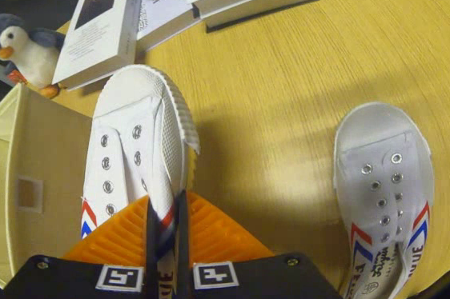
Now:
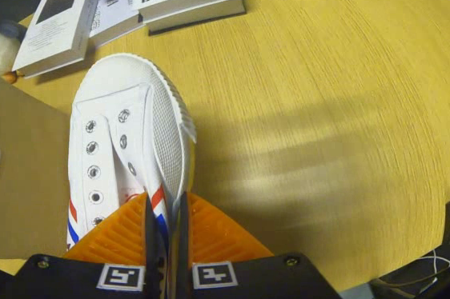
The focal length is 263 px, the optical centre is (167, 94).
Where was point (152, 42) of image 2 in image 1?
[212, 40]
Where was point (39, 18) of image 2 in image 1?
[77, 23]
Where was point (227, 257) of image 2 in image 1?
on the gripper
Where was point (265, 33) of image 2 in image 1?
[347, 22]
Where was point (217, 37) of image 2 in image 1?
[292, 29]
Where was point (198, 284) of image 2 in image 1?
on the gripper
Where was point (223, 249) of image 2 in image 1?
on the gripper
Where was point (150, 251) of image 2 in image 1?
on the gripper
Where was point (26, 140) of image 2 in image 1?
[73, 166]
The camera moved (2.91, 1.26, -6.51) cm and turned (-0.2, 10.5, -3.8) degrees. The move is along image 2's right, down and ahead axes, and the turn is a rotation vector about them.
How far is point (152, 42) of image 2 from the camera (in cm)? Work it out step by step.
Same point in image 1: (212, 40)
Lens distortion: too large to triangulate
Depth: about 42.4 cm
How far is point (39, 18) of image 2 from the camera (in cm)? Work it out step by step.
Same point in image 1: (77, 23)
Lens distortion: too large to triangulate
Depth: about 51.2 cm
